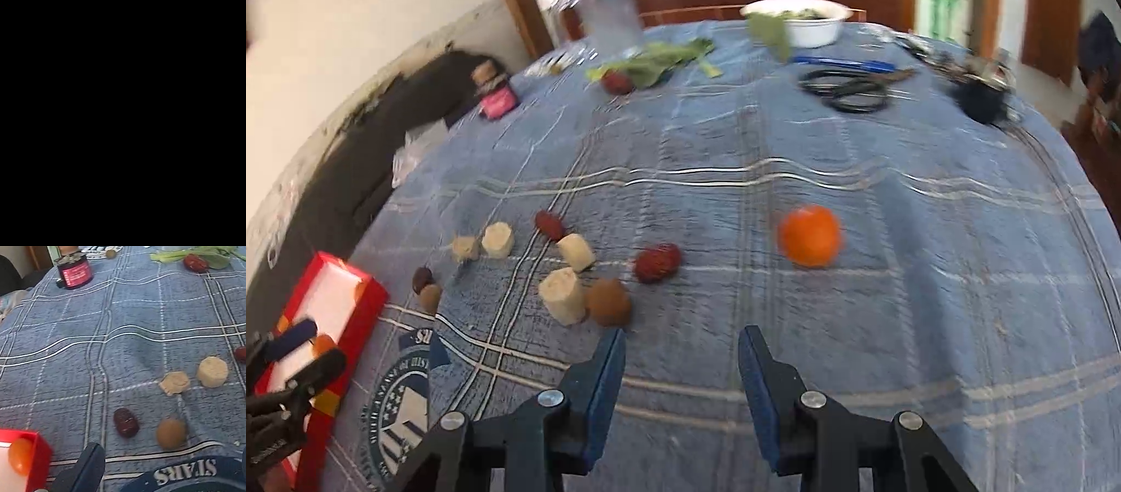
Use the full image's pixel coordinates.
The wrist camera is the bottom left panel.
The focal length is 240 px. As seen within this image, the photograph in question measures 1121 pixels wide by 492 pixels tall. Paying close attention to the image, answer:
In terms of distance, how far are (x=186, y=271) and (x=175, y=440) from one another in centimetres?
31.2

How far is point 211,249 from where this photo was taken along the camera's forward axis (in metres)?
0.405

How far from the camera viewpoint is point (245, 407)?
0.183 m

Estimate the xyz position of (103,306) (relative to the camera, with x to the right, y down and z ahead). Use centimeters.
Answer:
(-3.1, -9.2, 34.9)

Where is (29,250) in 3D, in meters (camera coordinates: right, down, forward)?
(-0.624, -0.735, 1.312)

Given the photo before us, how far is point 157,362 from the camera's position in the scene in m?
0.244

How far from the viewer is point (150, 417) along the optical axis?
7.93 inches

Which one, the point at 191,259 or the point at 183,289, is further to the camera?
the point at 191,259

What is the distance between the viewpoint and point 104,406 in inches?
8.75

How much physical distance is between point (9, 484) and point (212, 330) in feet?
0.861

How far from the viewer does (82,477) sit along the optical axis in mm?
85

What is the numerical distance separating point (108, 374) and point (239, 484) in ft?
0.533

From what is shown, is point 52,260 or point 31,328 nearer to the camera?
point 31,328

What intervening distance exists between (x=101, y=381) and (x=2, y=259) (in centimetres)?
127.5

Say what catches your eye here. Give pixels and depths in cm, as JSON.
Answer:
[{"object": "red jar", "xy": [74, 273], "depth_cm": 41.1}, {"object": "dark date", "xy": [126, 421], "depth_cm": 19.2}, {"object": "orange", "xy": [22, 455], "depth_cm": 17.3}]

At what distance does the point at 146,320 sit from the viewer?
29.9 centimetres

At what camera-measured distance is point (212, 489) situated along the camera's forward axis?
0.142 meters
